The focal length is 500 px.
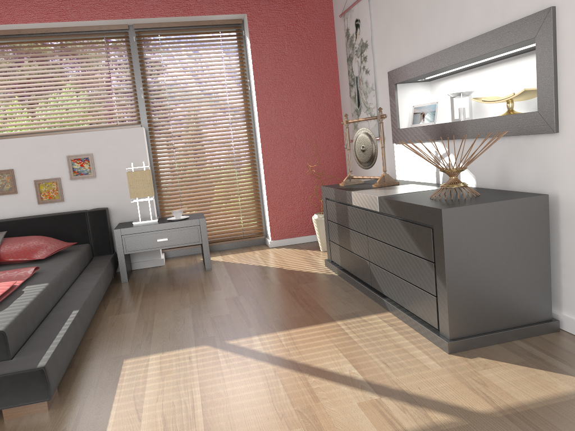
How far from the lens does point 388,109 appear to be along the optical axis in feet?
12.1

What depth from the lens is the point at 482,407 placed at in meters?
1.65

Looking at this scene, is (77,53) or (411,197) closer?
(411,197)

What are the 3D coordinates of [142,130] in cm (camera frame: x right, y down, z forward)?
(-122, -72, 419)

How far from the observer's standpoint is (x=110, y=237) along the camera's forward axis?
406 cm

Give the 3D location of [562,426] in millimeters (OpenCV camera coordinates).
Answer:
(831, 638, 1506)

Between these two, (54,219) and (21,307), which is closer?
(21,307)

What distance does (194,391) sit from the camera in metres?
1.97

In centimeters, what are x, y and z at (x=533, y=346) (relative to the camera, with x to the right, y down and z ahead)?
(102, 54, 206)

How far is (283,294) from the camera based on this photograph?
314 centimetres

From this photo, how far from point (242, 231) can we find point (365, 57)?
195cm

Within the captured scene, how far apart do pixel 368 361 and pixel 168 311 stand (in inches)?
56.5

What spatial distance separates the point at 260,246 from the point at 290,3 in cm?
223

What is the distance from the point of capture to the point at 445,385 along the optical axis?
5.95ft

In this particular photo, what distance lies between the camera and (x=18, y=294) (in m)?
2.55

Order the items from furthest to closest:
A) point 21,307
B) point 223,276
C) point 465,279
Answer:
point 223,276 → point 21,307 → point 465,279

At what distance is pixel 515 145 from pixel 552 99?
0.33 metres

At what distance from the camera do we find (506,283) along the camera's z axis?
6.93 ft

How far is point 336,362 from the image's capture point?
2.09m

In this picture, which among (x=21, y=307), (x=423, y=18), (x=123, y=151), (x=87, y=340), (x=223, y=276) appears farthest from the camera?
(x=123, y=151)

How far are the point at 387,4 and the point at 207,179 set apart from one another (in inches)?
85.0

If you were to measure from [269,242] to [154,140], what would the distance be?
1398 millimetres

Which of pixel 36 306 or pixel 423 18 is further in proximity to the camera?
pixel 423 18
